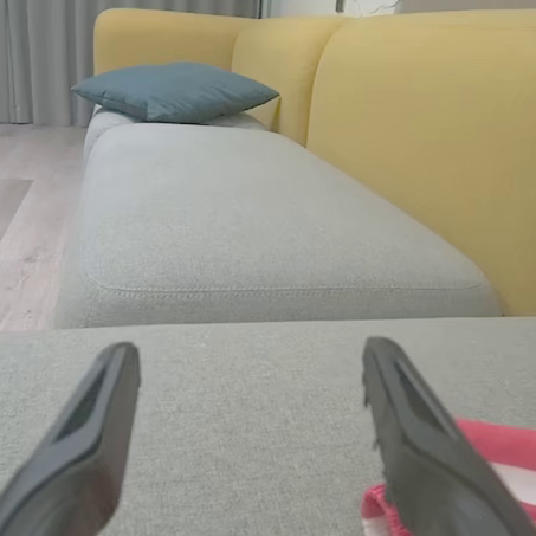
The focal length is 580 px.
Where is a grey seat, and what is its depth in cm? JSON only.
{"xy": [228, 231], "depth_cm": 75.3}
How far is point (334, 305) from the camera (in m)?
0.69
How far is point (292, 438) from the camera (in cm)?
34.3
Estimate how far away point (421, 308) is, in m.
0.71
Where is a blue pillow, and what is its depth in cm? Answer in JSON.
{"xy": [186, 91], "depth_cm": 167.5}
